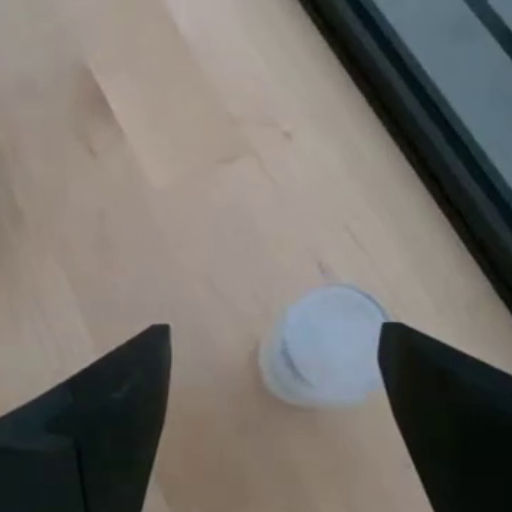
(1) Tell me the along-axis distance from the gripper's tips to the black frame rail near (443,189). Say it as you would aloud.
Solution: eleven centimetres
(2) the move, not forward, that aims the claw at the black frame rail near (443,189)? Say it as you would aloud.
Solution: right by eight centimetres and up by one centimetre
